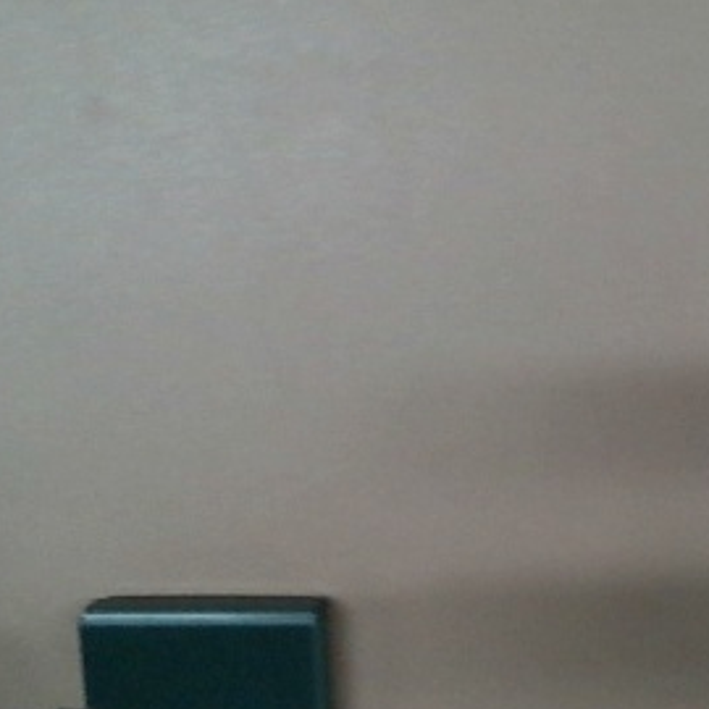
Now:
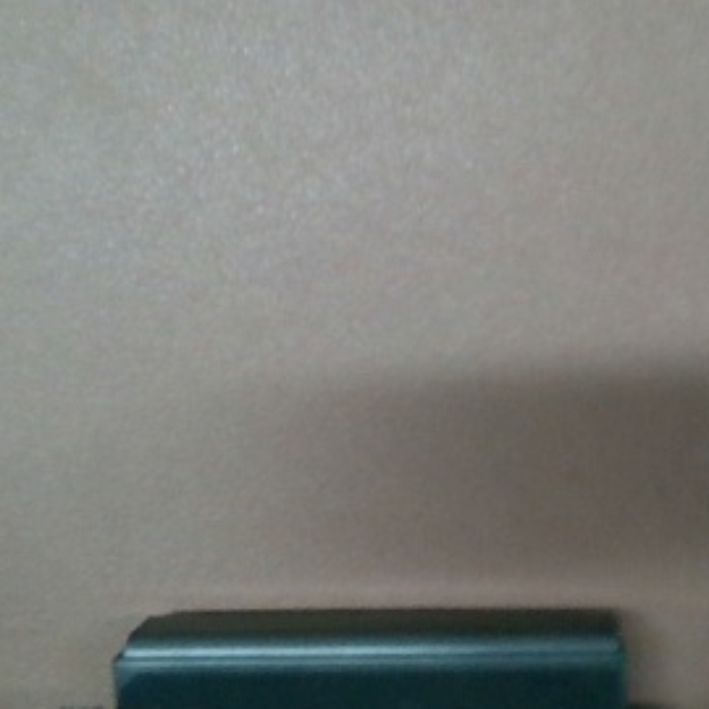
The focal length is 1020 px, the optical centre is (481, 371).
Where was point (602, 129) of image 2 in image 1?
[320, 368]
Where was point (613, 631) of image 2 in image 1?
[321, 615]
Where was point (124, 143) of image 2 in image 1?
[83, 369]
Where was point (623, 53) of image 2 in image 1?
[330, 331]
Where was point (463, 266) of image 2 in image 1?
[253, 433]
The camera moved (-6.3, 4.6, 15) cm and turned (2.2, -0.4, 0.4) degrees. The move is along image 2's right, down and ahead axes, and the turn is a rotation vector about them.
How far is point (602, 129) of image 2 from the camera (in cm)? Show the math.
Same point in image 1: (320, 368)
Lens distortion: small
Without the rotation = (320, 368) rotated by (-2.2, 0.4, -0.4) degrees = (327, 408)
Shift in y = 408 - 129 = 279 px
Pixels from centre = 408 - 371 = 37 px
Depth = (focal length · move down - pixels from centre · move ahead) / shift = (1020 · 4.6 - 37 · 15) / 279 = (4692 - 555) / 279 = 4137 / 279 = 14.8 cm
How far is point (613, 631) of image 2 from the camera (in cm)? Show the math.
Same point in image 1: (321, 615)
Lens distortion: small
Without the rotation = (321, 615) rotated by (-2.2, 0.4, -0.4) degrees = (329, 658)
Shift in x = 329 - 613 = -284 px
Pixels from centre = 329 - 481 = -152 px
Depth = (focal length · move right - pixels from centre · move ahead) / shift = (1020 · (-6.3) - (-152) · 15) / (-284) = (-6426 - (-2280)) / (-284) = -4146 / (-284) = 14.6 cm
